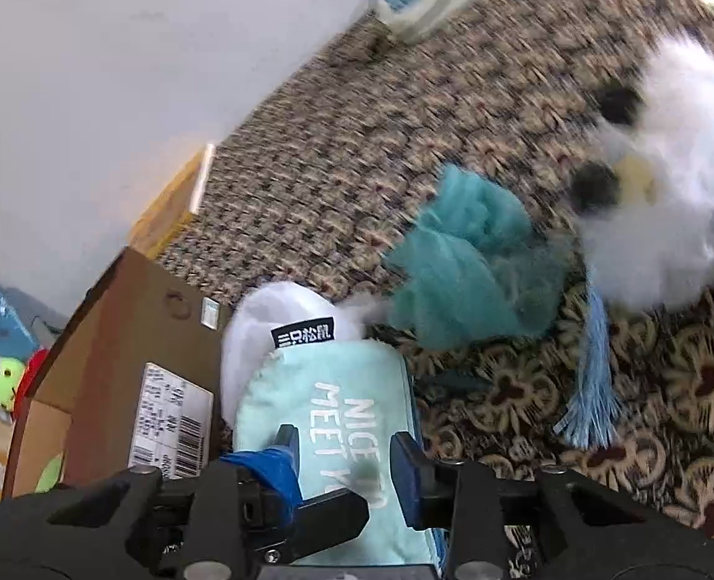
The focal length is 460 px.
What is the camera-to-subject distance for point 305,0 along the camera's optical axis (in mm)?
554

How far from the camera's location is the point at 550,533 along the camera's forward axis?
0.07m

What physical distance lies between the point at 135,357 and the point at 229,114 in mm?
511

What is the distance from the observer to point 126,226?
2.710 ft

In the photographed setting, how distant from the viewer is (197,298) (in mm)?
378

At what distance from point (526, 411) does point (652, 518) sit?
0.12 m

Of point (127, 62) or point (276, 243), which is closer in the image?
point (276, 243)

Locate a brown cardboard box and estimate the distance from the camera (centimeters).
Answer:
[124, 370], 28.2 centimeters

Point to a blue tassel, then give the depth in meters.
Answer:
(592,376), 0.162 meters

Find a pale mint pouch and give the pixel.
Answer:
(335, 413)

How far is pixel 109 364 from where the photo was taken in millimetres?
274

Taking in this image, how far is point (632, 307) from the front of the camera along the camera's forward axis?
135mm

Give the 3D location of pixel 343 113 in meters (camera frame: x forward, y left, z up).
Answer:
(0.442, 0.013, 0.177)

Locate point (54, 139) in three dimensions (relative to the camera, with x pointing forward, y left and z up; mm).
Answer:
(656, 527, 277)

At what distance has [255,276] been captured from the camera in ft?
1.32

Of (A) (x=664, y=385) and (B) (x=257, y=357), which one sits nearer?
(A) (x=664, y=385)

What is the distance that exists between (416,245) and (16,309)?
113.7 centimetres

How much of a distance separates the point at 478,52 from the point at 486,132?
0.11m

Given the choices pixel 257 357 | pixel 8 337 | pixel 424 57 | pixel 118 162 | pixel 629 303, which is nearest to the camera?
pixel 629 303

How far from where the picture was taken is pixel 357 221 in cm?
33.1
